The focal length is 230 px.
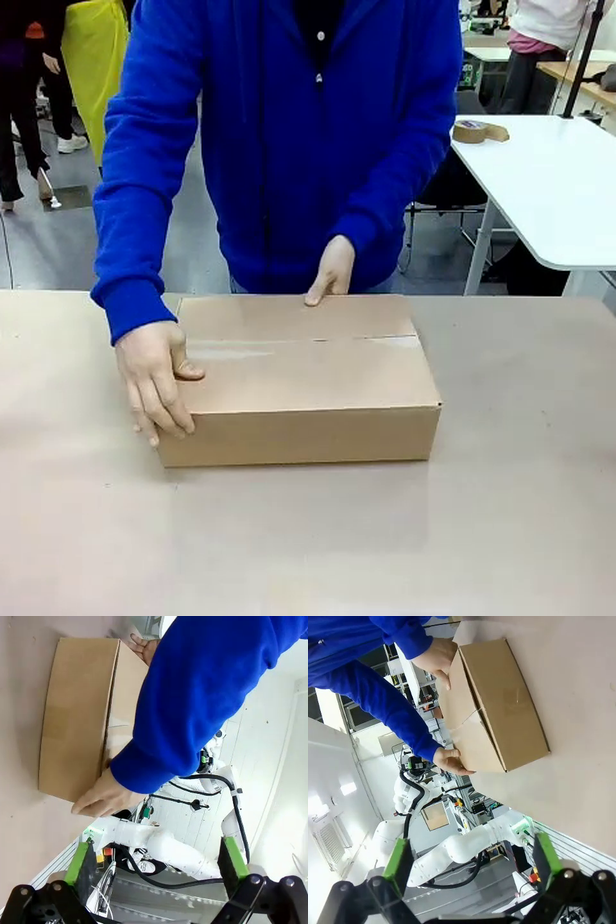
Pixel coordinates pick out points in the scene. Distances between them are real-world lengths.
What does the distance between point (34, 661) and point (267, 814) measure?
3.766 m

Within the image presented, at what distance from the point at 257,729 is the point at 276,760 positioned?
548mm

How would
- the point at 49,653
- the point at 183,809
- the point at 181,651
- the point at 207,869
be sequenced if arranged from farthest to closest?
the point at 183,809 → the point at 207,869 → the point at 49,653 → the point at 181,651

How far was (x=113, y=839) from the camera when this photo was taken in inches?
37.29

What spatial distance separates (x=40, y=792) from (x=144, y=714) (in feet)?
0.753

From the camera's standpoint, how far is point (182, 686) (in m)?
0.225

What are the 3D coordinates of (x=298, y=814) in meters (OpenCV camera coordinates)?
(1.789, 0.539, 2.468)

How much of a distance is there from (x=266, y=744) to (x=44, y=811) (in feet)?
11.196

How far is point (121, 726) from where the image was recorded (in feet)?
1.192

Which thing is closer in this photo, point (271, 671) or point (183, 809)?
point (271, 671)

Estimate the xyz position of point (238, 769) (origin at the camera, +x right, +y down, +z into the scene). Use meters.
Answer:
(1.273, -0.017, 3.361)

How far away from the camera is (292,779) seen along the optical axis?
9.087 feet

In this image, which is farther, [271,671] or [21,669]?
[271,671]

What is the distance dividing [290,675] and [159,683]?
3.451m

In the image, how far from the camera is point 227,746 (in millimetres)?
3331

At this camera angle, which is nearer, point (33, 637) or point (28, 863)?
point (33, 637)

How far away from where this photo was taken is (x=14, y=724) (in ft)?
0.849

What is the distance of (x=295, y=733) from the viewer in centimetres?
287.1

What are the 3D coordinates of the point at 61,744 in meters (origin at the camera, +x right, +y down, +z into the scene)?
(-0.136, -0.039, 0.322)

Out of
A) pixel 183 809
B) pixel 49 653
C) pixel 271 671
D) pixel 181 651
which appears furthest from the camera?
pixel 183 809

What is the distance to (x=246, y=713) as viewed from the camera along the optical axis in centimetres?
317.3

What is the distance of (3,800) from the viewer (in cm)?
26.4

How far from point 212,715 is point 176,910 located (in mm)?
3594
